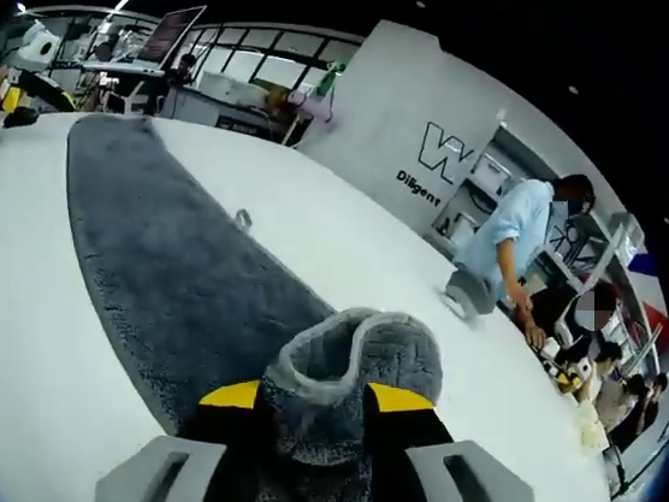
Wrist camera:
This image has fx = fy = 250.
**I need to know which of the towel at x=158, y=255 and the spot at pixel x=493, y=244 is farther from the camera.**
the spot at pixel x=493, y=244

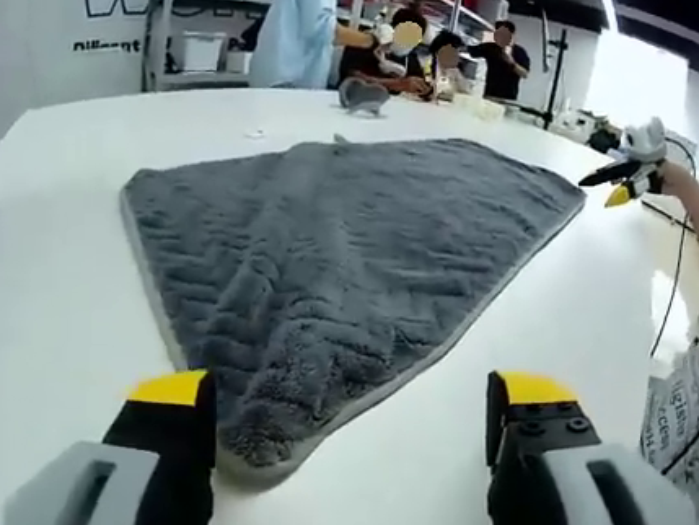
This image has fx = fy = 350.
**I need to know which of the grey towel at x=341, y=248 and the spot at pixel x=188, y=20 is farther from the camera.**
the spot at pixel x=188, y=20

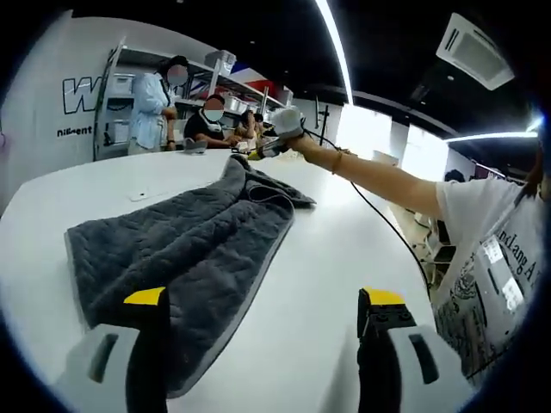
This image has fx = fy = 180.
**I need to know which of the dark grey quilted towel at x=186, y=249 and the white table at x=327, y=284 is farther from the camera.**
the white table

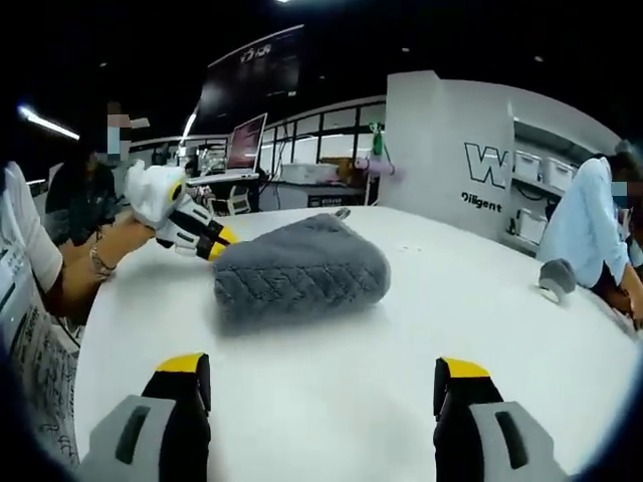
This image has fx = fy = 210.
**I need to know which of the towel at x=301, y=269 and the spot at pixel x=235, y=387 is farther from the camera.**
the towel at x=301, y=269

